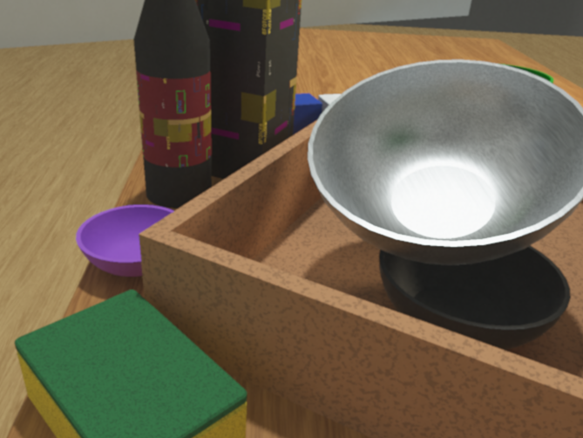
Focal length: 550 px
the sponge at (132, 396) vs the bowl at (481, 295) closest:
the sponge
viewer distance to the spot at (278, 51):
493 mm
the spot at (132, 311) depth estimate:
305 mm
depth to the spot at (369, 141):
424 mm
